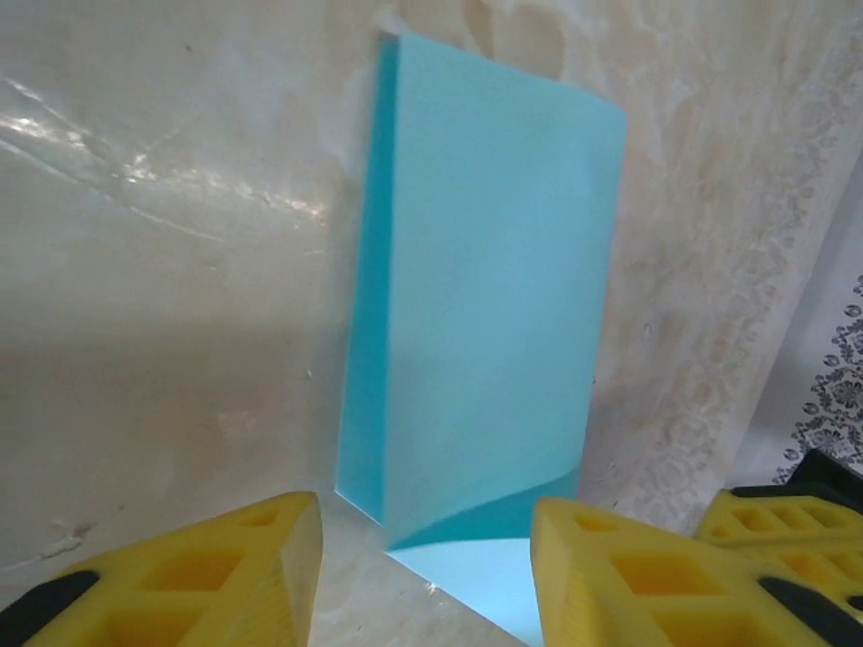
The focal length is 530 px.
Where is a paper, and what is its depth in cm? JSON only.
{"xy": [492, 181], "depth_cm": 12.1}
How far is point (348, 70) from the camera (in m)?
0.091
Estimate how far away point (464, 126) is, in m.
0.111
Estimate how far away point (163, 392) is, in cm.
8.6
